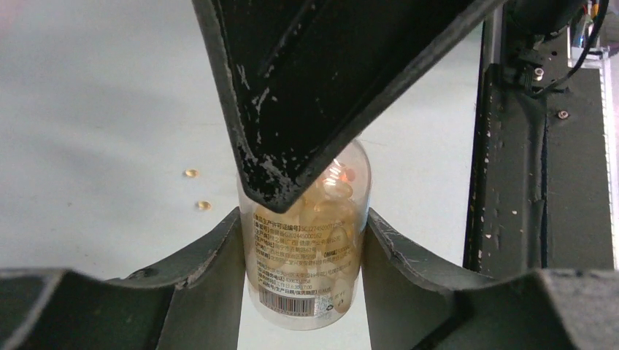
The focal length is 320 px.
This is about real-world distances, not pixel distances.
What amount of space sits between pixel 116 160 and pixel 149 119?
0.066 m

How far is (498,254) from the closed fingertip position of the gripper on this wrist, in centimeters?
25.3

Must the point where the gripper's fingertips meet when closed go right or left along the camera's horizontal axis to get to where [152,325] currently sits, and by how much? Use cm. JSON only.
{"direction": "left", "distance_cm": 2.6}

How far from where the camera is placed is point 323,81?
63mm

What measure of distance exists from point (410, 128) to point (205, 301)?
33.5cm

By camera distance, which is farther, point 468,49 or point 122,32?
point 122,32

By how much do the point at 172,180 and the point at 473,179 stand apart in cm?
34.4

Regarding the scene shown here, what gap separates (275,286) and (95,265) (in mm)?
337

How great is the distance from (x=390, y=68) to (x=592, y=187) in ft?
1.237

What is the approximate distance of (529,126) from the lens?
1.146 ft

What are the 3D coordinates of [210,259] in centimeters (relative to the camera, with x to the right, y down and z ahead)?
(-2.7, 2.3, 8.5)

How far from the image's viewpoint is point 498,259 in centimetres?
30.7

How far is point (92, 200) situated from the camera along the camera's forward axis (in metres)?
0.377

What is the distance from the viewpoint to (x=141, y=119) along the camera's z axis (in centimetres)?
40.9

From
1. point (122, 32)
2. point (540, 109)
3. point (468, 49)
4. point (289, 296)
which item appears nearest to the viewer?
point (289, 296)

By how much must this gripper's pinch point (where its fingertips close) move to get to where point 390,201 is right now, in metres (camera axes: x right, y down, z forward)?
(0.087, 0.009, 0.192)

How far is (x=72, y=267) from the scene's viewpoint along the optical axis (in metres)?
0.351

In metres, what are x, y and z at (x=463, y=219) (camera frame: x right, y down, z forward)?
(0.159, 0.046, 0.328)

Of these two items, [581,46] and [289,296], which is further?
[581,46]

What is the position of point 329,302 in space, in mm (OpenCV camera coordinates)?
(7, 48, 117)

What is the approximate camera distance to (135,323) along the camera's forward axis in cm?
5.2

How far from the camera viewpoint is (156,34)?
457 millimetres

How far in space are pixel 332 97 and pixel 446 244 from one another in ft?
0.991

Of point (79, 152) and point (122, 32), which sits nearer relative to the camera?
point (79, 152)

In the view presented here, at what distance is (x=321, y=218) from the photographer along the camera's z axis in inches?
3.93

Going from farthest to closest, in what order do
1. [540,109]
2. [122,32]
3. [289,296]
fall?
[122,32] > [540,109] > [289,296]

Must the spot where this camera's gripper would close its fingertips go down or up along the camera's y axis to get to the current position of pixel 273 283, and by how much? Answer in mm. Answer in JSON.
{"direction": "down", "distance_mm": 20}
